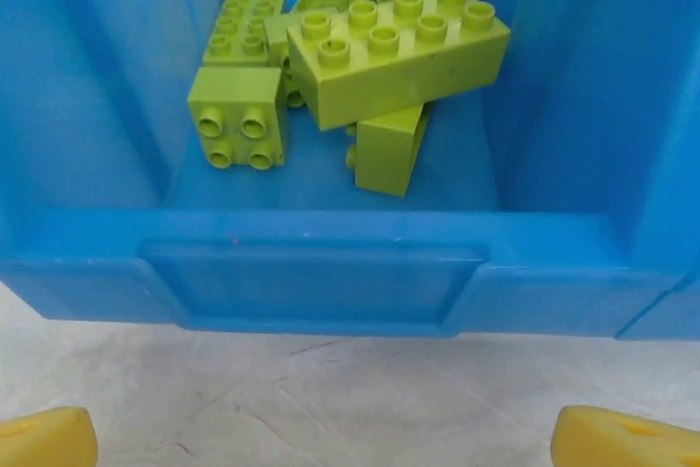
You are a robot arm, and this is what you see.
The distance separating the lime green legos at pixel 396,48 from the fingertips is 11.0 cm.
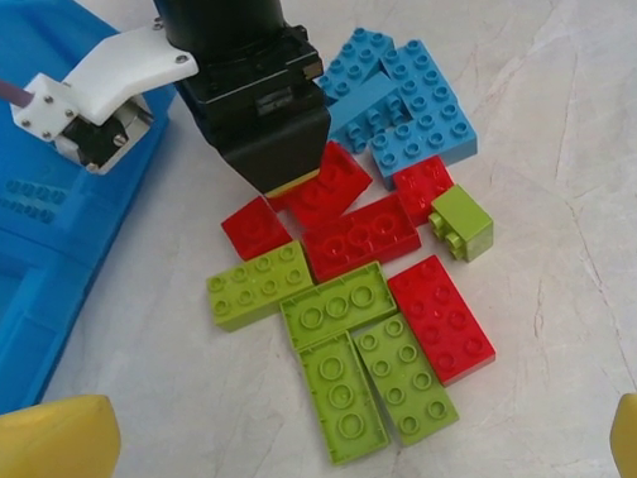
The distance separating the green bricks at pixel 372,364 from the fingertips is 18.2 cm.
